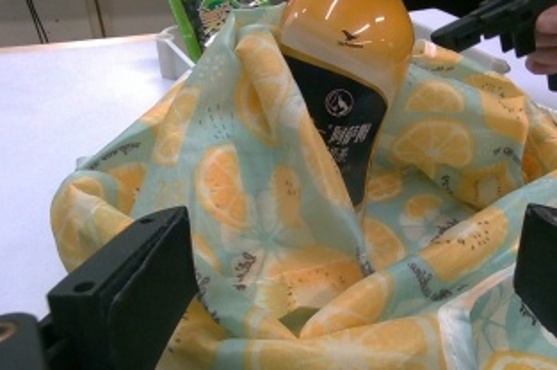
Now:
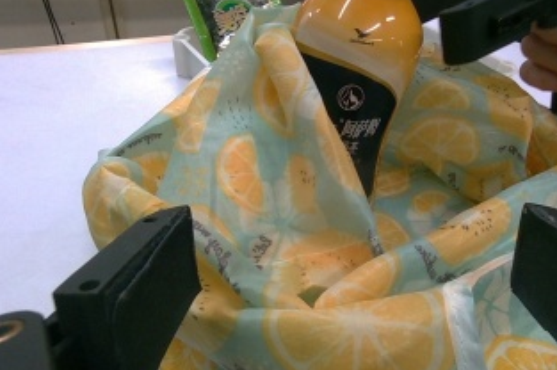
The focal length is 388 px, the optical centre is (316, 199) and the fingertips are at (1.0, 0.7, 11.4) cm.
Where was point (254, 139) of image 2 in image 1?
[236, 149]
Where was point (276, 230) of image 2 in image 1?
[261, 246]
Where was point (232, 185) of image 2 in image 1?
[212, 200]
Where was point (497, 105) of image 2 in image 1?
[492, 107]
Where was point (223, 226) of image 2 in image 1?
[203, 244]
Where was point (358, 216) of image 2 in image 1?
[346, 232]
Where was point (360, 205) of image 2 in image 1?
[347, 220]
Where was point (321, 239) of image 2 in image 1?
[308, 254]
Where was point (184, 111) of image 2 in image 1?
[162, 119]
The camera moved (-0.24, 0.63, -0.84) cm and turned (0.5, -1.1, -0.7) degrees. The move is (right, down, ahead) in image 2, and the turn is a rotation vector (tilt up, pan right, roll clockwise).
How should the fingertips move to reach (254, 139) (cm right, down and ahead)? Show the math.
In image 1: (236, 149)
Lens distortion: small
With the camera's turn undone = (236, 149) rotated by (-0.5, 1.1, 0.7) degrees = (244, 152)
Shift in y = 152 − 139 = 13 px
Pixels from centre = 152 − 199 = -47 px
Depth = (focal length × move down − pixels from centre × move ahead) ÷ shift = (388 × 0.63 − (-47) × (-0.84)) ÷ 13 = (244.44 − 39.48) ÷ 13 = 204.96 ÷ 13 = 15.8 cm
Right of the camera = (x − centre x) × depth ÷ focal length = (254 − 316) × 15.8 ÷ 388 = -2.5 cm
Down from the camera = (y − centre y) × depth ÷ focal length = (139 − 199) × 15.8 ÷ 388 = -2.4 cm
From the fingertips = (right, down, depth) − fingertips = (-2.5, -2.4, 15.8) − (1.0, 0.7, 11.4) = (-3.5, -3.1, 4.4) cm
Between the fingers? no
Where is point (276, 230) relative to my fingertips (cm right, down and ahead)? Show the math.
In image 1: (261, 246)
Lens distortion: small
With the camera's turn undone = (261, 246) rotated by (-0.5, 1.1, 0.7) degrees = (268, 249)
Shift in y = 249 − 230 = 19 px
Pixels from centre = 249 − 199 = 50 px
Depth = (focal length × move down − pixels from centre × move ahead) ÷ shift = (388 × 0.63 − 50 × (-0.84)) ÷ 19 = (244.44 − (-42)) ÷ 19 = 286.44 ÷ 19 = 15.1 cm
Right of the camera = (x − centre x) × depth ÷ focal length = (276 − 316) × 15.1 ÷ 388 = -1.6 cm
Down from the camera = (y − centre y) × depth ÷ focal length = (230 − 199) × 15.1 ÷ 388 = 1.2 cm
From the fingertips = (right, down, depth) − fingertips = (-1.6, 1.2, 15.1) − (1.0, 0.7, 11.4) = (-2.6, 0.5, 3.7) cm
Between the fingers? no
